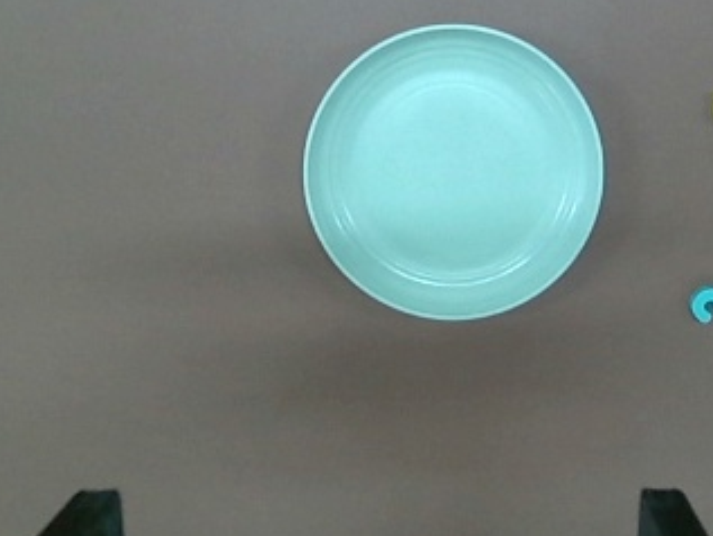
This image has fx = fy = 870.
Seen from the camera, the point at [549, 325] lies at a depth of 615mm.
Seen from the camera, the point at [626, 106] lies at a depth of 570mm.
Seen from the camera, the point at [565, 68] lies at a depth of 567mm.
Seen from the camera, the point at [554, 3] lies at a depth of 556mm.
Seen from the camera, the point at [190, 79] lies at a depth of 590mm.
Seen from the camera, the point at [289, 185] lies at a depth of 604mm.
